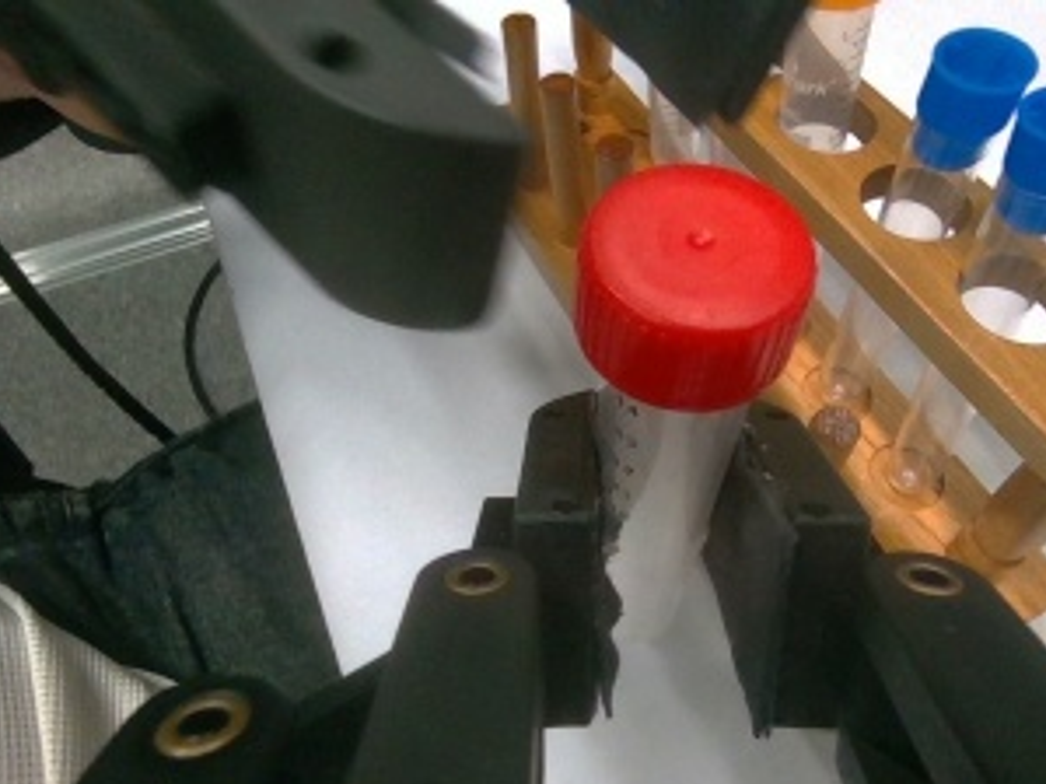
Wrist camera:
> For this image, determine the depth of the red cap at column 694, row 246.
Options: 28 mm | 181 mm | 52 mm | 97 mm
52 mm
